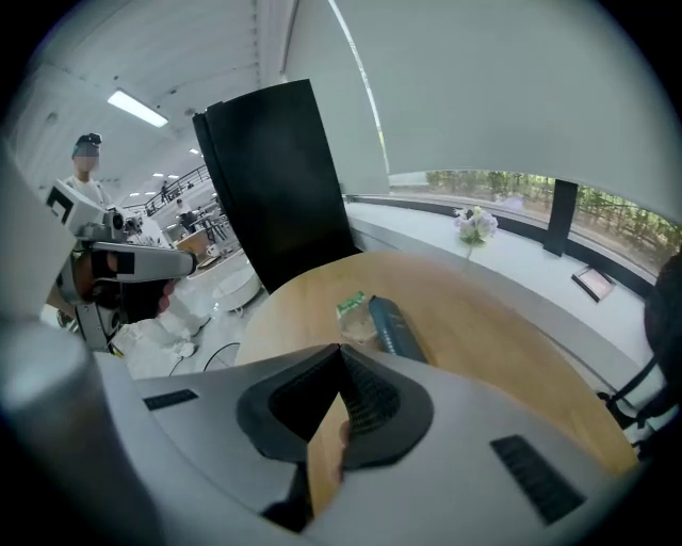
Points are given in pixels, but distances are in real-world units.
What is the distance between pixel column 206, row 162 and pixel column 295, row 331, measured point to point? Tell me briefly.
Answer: Approximately 55.3cm.
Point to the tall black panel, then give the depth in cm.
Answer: column 278, row 180, 45.2cm
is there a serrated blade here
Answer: no
